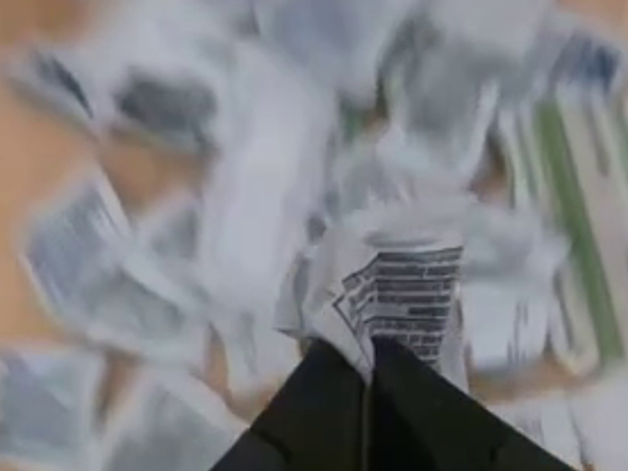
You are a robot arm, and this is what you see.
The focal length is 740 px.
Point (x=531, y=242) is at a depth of 8.6 in.
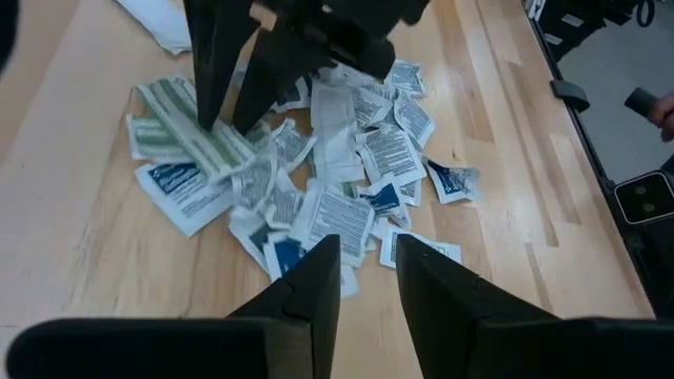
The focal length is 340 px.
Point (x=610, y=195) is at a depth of 14.1 in.
